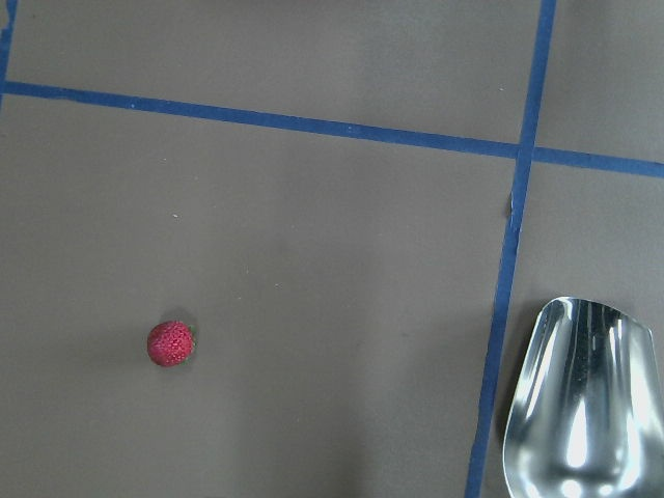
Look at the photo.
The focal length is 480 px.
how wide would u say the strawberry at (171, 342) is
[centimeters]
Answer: Approx. 3.1 cm.
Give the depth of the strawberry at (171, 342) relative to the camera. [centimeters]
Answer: Approx. 32.7 cm.
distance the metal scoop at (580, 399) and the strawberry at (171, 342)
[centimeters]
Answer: Approx. 27.3 cm.
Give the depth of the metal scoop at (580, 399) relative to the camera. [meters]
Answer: Approx. 0.311 m.
